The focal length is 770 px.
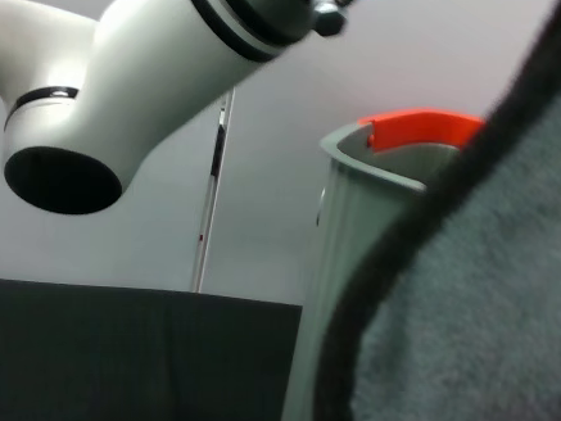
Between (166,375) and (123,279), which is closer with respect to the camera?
(166,375)

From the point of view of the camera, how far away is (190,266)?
636 millimetres

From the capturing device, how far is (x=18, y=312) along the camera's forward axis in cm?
56.5

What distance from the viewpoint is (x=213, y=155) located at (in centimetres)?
60.8

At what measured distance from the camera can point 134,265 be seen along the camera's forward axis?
62.9 centimetres

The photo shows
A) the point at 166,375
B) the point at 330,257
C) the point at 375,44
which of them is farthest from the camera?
the point at 375,44

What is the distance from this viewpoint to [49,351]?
525 millimetres

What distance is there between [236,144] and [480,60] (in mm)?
201

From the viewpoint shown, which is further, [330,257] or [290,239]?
[290,239]

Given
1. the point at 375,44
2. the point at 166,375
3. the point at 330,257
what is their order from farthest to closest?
the point at 375,44 → the point at 166,375 → the point at 330,257

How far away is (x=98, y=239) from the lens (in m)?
0.618

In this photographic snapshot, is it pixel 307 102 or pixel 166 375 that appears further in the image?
pixel 307 102

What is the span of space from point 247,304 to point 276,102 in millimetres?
167

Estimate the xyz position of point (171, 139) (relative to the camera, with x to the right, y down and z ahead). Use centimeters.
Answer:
(-8.4, -5.5, 59.9)

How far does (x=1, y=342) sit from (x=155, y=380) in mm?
109

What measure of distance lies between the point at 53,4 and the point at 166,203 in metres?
0.170

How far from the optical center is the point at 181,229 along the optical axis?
62.6 cm

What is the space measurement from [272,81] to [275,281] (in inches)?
6.59

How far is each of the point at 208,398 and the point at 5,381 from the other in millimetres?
128

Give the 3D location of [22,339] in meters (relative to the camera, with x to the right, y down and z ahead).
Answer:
(-0.177, 0.089, 0.533)

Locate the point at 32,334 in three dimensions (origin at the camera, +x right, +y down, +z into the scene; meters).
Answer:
(-0.172, 0.086, 0.540)

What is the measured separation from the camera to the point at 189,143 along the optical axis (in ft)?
1.975

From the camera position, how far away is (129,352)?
1.773 feet
